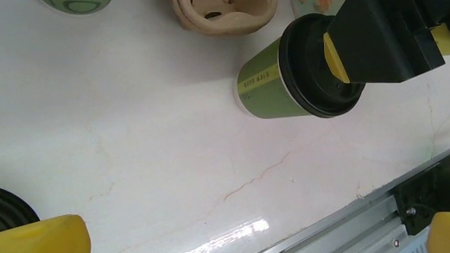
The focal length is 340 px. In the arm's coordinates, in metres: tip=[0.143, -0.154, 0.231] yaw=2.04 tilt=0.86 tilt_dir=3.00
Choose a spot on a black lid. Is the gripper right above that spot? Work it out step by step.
Black lid: at (1, 211)
Going straight down, the gripper lands at: (107, 201)
Offset right in the picture ≈ -0.069 m
Offset up in the picture ≈ -0.003 m
Picture right, in the arm's axes = (cos(yaw), sin(yaw)) = (cos(2.04), sin(2.04)) = (-0.452, 0.892)
Picture up, in the arm's axes = (-sin(yaw), cos(yaw)) = (-0.892, -0.452)
Move = offset right · picture right + offset up · picture up = -0.069 · (-0.452, 0.892) + (-0.003) · (-0.892, -0.452) = (0.034, -0.060) m
New position = tip + move = (0.143, -0.154) + (0.034, -0.060) = (0.177, -0.214) m
Distance to move = √(0.034² + (-0.060)²) = 0.069 m
Lined up (within 0.02 m)? 0.069 ≥ 0.02, so no
